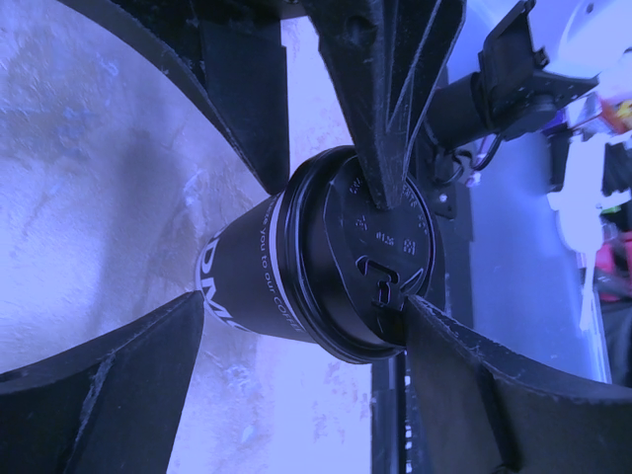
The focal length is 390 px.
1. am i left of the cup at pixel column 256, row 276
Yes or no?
no
